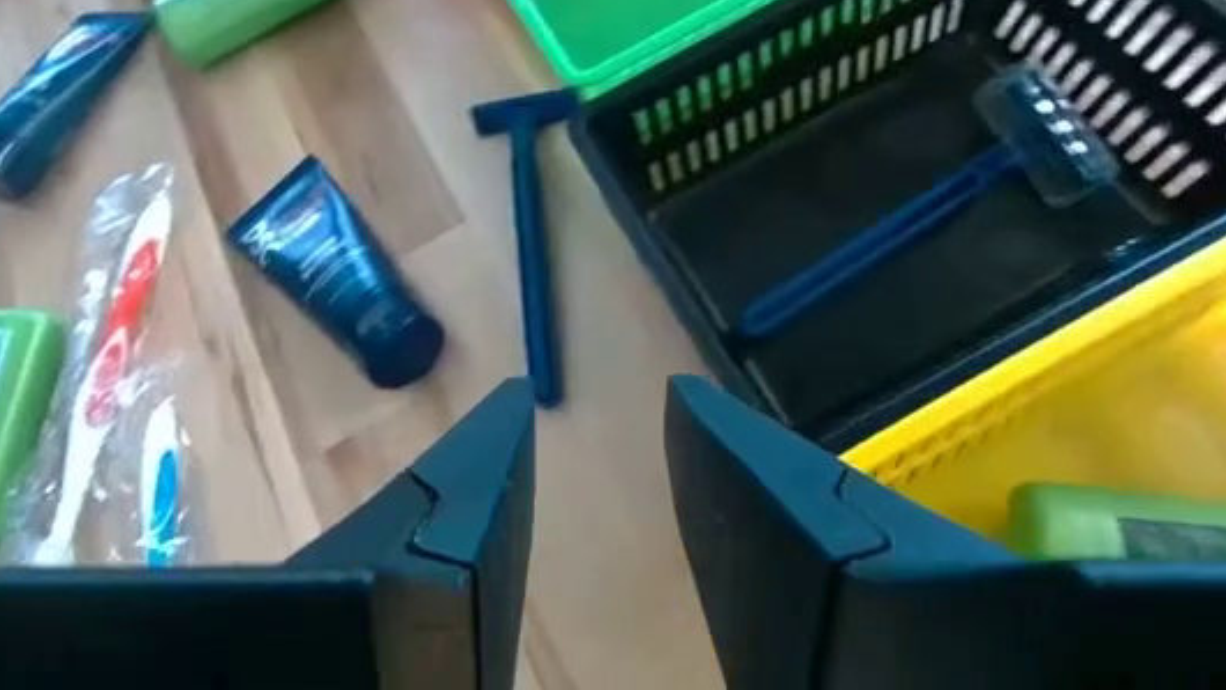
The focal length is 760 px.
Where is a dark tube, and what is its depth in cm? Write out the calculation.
Pixel: (301, 235)
Endpoints: (310, 315), (382, 250)
Apparent size = √((382 − 310)² + (315 − 250)²) = 97 px
Actual size ≈ 3.1 cm
Distance from the camera = focal length × actual size / apparent size = 760 × 3.1 / 97 = 24.3 cm
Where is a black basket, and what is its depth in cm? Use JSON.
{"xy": [799, 123], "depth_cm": 24.6}
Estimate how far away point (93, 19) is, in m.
0.341
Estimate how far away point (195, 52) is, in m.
0.309
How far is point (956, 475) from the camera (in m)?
0.197
